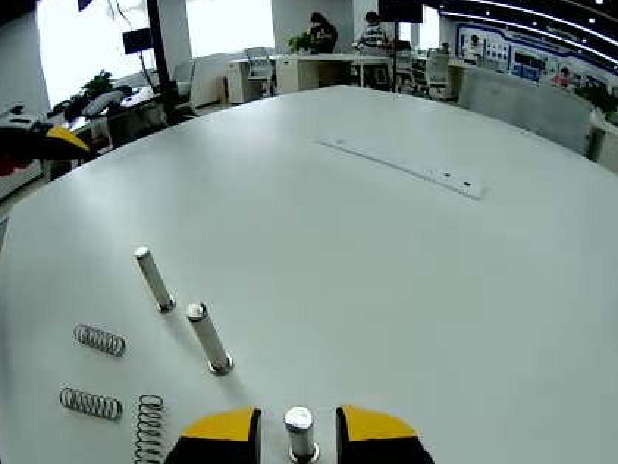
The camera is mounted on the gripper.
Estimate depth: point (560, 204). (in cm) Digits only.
36.5

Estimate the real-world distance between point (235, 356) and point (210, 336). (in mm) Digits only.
42

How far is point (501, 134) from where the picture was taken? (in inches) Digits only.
25.4

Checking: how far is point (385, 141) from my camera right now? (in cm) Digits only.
53.9

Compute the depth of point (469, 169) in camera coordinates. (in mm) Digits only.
443

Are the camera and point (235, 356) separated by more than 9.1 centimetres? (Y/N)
Y

